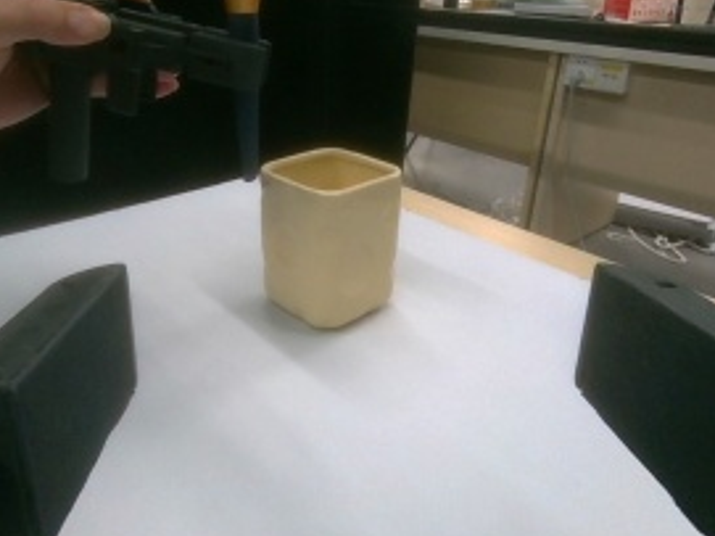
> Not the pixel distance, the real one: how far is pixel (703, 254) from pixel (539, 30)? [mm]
around 1312 mm
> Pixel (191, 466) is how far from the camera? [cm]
around 30.3 cm
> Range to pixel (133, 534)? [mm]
around 264 mm
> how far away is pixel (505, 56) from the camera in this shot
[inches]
around 69.3 in
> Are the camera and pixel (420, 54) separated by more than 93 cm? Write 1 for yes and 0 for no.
1
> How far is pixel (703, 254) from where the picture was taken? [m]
around 2.121 m
